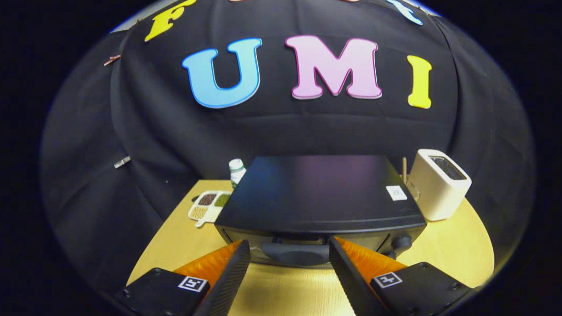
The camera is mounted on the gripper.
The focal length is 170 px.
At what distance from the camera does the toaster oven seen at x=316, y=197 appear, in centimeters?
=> 24.3
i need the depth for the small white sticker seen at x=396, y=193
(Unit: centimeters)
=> 22.0
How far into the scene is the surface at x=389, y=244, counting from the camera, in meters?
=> 0.180
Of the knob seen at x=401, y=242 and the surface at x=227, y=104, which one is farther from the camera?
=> surface at x=227, y=104
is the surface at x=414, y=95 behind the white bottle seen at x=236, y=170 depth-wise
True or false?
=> True.
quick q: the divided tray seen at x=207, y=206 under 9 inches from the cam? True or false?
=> False.
